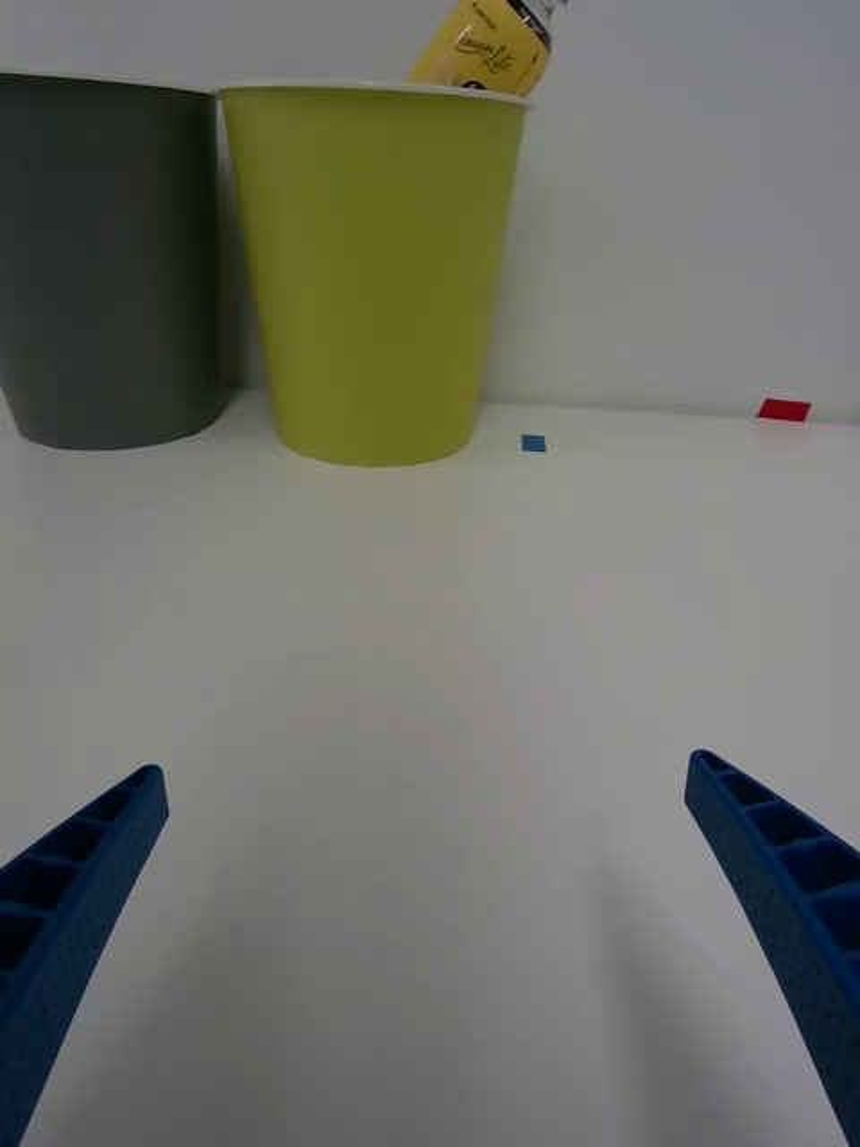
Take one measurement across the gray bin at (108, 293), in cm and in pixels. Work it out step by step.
Real size: about 22.9 cm
Edges: (111, 83), (111, 448)
Apparent size = 448 - 83 = 365 px
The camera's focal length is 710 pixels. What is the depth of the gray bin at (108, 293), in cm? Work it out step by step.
Distance = focal length * real size / apparent size = 710 * 22.9 / 365 = 44.5 cm
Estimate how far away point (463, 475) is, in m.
0.504
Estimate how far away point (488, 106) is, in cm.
39.5
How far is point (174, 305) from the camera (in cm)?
49.4
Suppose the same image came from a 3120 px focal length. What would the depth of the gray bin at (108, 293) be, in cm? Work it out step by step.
Distance = focal length * real size / apparent size = 3120 * 22.9 / 365 = 195.7 cm
